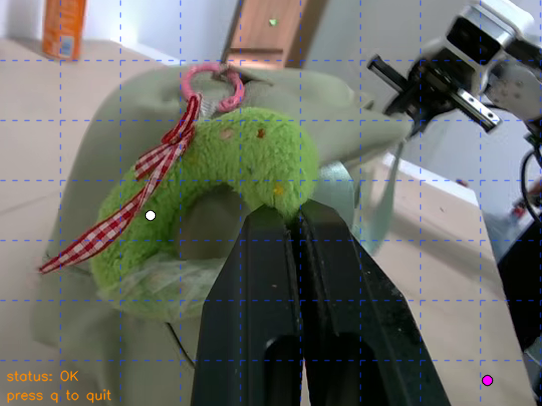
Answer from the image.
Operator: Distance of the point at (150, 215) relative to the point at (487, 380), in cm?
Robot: They're about 28.6 centimetres apart.
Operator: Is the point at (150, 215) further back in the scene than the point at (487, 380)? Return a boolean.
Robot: false
